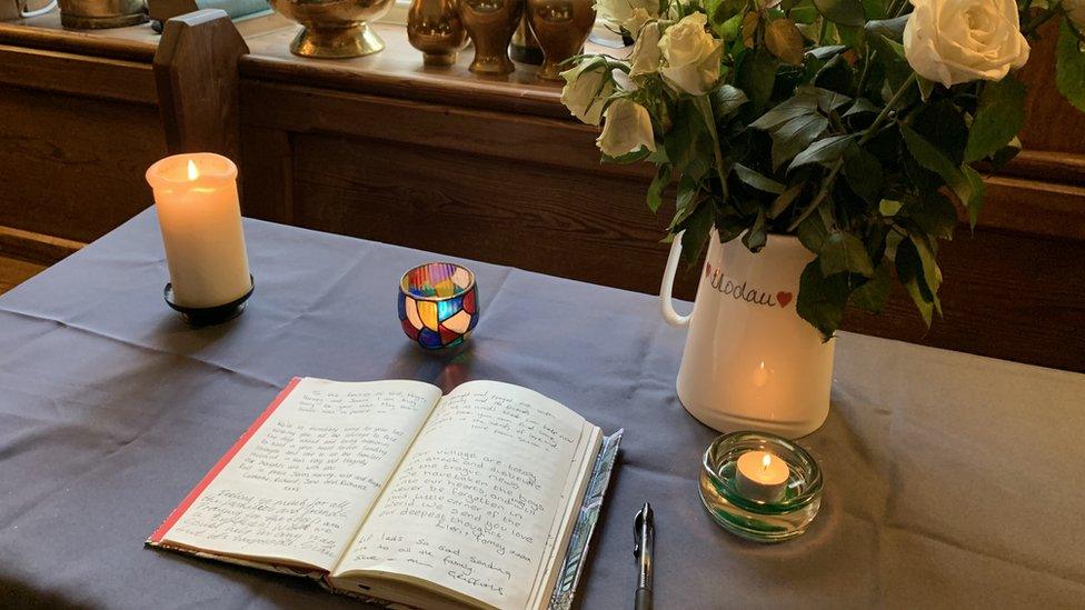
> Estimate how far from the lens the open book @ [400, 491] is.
32.7 inches
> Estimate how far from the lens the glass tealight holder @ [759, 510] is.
32.2 inches
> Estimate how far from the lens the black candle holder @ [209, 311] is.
40.8 inches
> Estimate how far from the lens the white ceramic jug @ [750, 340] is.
34.9 inches
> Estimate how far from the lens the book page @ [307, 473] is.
33.9 inches
